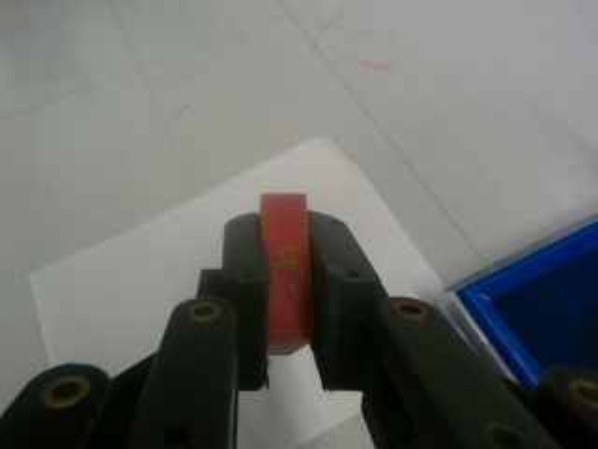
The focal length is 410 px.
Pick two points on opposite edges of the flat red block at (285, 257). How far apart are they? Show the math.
Real span: about 4.0 cm
Edge pixels: (283, 192), (290, 353)
Apparent span = sqrt((290 - 283)^2 + (353 - 192)^2) = 161 px
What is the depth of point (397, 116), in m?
0.19
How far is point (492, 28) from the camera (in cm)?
21.6
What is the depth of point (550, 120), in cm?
18.6
